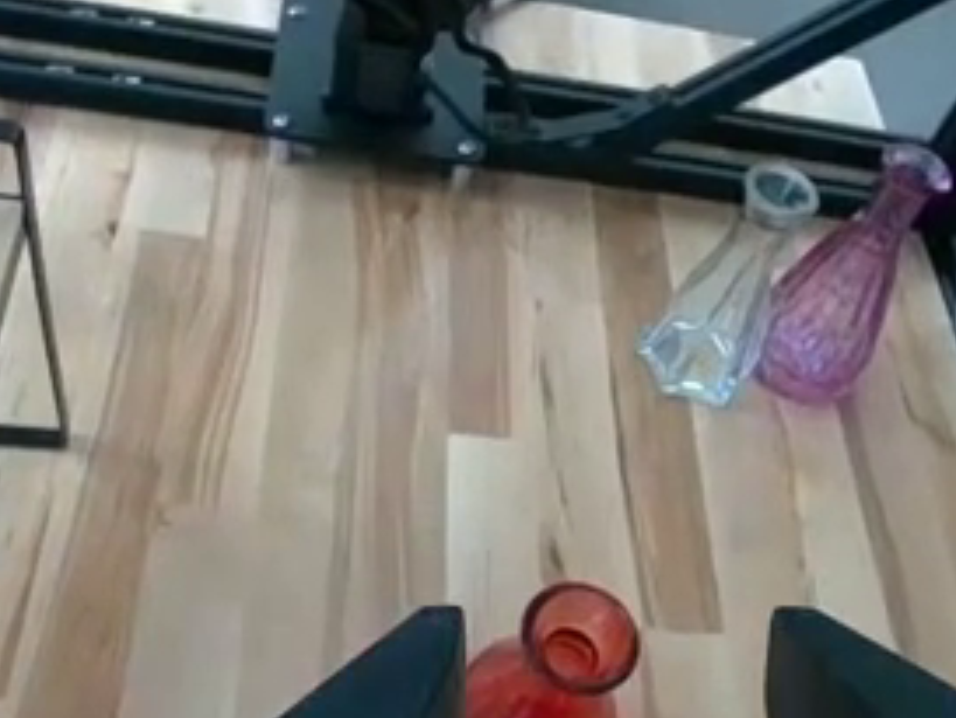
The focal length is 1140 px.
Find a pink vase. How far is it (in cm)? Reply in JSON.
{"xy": [838, 288], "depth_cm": 59.6}
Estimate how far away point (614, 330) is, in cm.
64.1
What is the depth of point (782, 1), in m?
2.574
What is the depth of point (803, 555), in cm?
57.8
